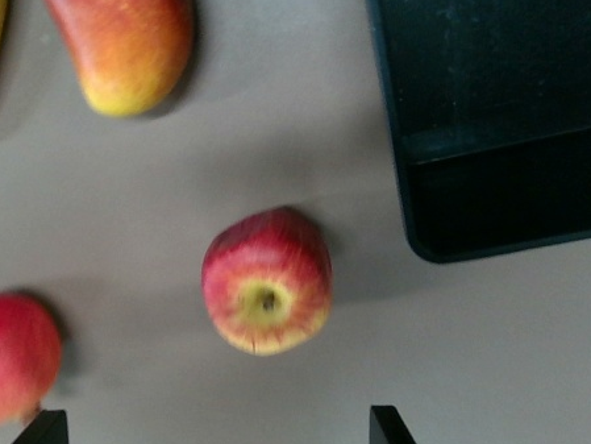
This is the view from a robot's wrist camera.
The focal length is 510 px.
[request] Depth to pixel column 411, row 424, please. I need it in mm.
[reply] 339mm
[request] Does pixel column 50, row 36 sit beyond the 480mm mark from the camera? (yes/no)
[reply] no
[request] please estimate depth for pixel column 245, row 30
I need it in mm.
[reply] 257mm
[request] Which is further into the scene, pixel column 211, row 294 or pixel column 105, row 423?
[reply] pixel column 105, row 423
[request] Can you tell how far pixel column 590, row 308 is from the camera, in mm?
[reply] 304mm
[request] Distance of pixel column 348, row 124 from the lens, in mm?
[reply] 272mm
